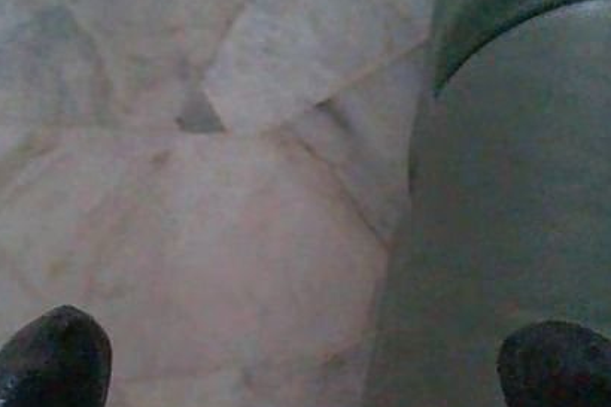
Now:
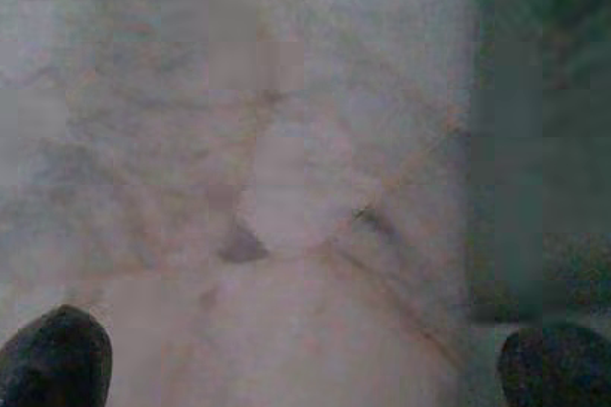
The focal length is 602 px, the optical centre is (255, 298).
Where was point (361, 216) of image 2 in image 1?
[319, 107]
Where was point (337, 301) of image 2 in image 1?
[285, 183]
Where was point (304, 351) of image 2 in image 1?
[246, 224]
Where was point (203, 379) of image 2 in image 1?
[144, 235]
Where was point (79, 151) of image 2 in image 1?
[59, 10]
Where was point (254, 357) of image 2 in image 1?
[196, 222]
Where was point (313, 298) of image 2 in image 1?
[262, 177]
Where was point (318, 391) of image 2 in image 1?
[254, 264]
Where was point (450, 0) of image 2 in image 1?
out of view
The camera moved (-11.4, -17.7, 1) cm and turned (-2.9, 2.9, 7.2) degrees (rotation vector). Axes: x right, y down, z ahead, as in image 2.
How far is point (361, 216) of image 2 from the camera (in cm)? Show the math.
Match in image 1: (319, 107)
Lens distortion: small
With the camera's turn undone = (319, 107) rotated by (2.9, -2.9, -7.2) degrees = (263, 69)
Disparity in y = 69 - 216 = -147 px
Pixels from centre = 69 - 298 = -229 px
Depth = (focal length · move down - pixels from centre · move ahead) / disparity = (602 · (-17.7) - (-229) · 1) / (-147) = (-10655.4 - (-229)) / (-147) = -10426.4 / (-147) = 70.9 cm
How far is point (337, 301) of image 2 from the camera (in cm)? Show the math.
Match in image 1: (285, 183)
Lens distortion: small
With the camera's turn undone = (285, 183) rotated by (2.9, -2.9, -7.2) degrees = (238, 150)
Disparity in y = 150 - 301 = -151 px
Pixels from centre = 150 - 298 = -148 px
Depth = (focal length · move down - pixels from centre · move ahead) / disparity = (602 · (-17.7) - (-148) · 1) / (-151) = (-10655.4 - (-148)) / (-151) = -10507.4 / (-151) = 69.6 cm
